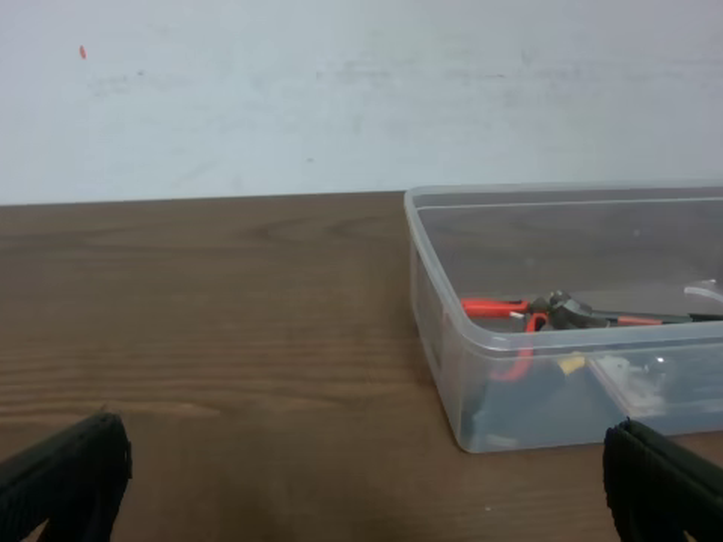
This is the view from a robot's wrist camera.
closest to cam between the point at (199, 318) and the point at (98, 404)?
the point at (98, 404)
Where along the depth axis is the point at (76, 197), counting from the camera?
58 cm
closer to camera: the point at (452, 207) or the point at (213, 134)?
the point at (452, 207)
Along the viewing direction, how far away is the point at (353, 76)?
54 cm
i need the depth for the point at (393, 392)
33 cm
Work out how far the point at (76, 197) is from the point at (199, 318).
30 cm
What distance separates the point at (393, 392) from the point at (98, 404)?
19 cm
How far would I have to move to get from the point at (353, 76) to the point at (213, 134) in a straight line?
17 cm
